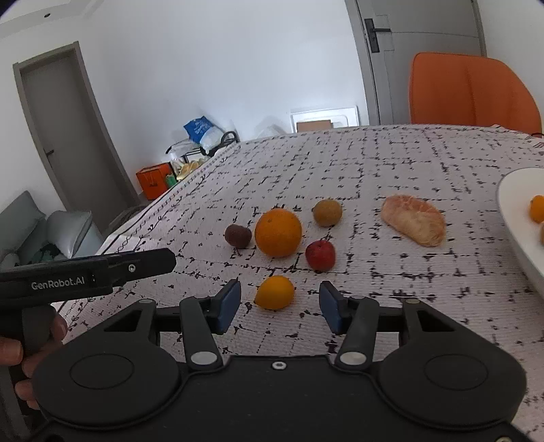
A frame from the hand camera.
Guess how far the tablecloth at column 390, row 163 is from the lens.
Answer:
305 mm.
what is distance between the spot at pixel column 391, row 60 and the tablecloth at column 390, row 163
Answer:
It's about 1408 mm.
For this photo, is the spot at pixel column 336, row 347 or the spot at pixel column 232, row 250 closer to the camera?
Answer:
I'd say the spot at pixel column 336, row 347.
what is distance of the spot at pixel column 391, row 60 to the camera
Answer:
Somewhere near 1211 mm.
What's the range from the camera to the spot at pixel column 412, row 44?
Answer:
Maybe 1093 mm.
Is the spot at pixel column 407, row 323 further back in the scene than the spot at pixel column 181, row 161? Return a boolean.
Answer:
false
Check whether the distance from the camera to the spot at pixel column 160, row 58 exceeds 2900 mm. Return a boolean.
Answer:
false
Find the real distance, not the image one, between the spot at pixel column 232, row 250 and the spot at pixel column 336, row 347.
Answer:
Close to 142 mm.
